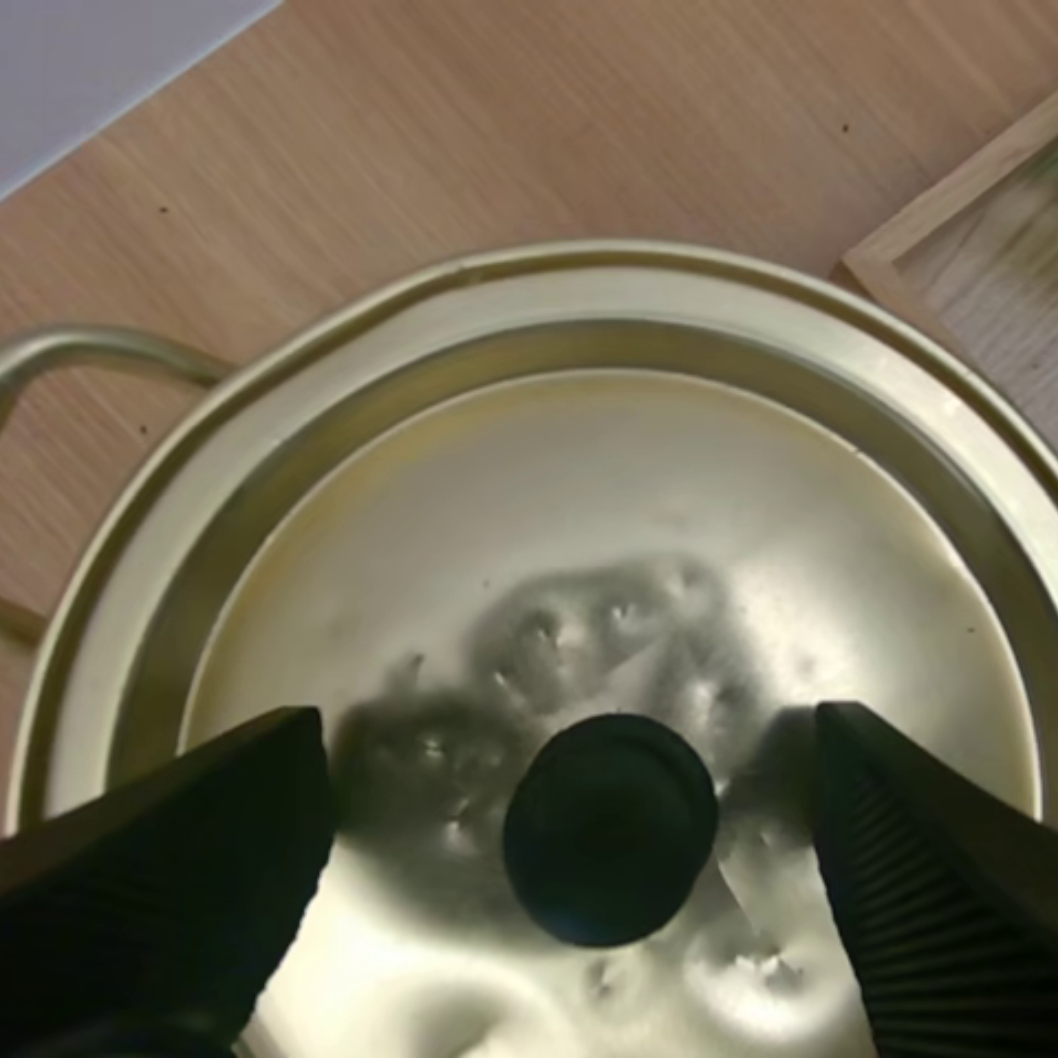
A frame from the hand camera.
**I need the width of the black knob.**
0.025 m

